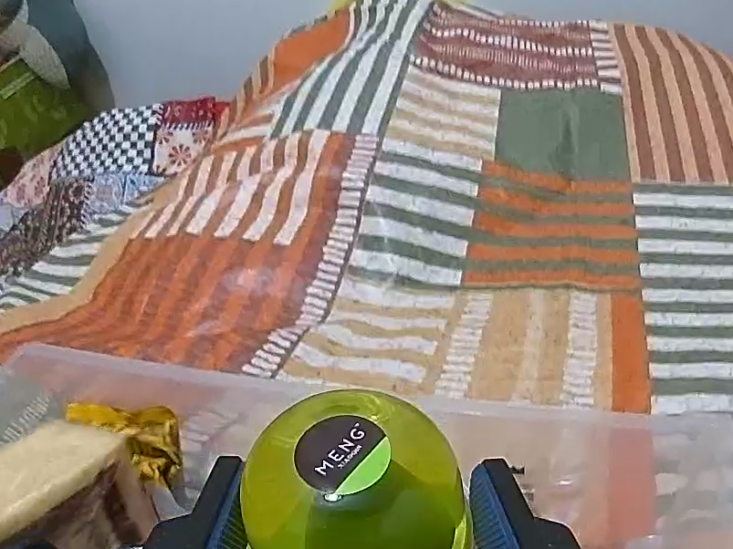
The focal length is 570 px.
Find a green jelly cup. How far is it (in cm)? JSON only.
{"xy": [355, 516], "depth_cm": 8.9}
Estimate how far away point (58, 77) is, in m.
1.282
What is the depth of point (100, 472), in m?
0.153
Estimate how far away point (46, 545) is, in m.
0.126
